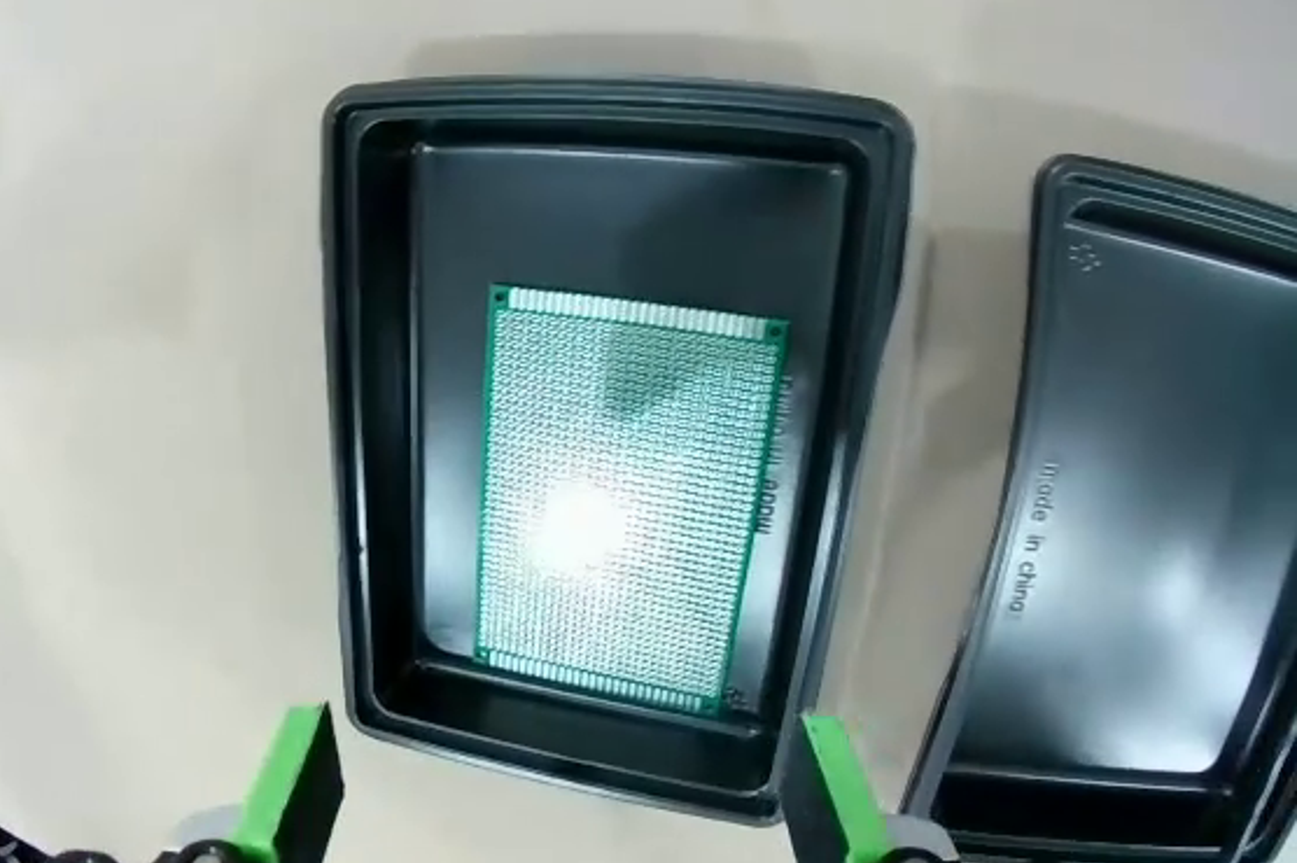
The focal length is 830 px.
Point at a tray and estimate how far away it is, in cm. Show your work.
Position in the image: (740, 199)
Edge pixels: (334, 413), (854, 463)
Apparent span = √((854 − 334)² + (463 − 413)²) = 522 px
Real span ≈ 13.2 cm
Distance = focal length × real span / apparent span = 830 × 13.2 / 522 = 21.0 cm
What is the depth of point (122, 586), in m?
0.306
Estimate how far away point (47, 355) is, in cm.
28.0
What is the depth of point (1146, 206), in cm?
14.5
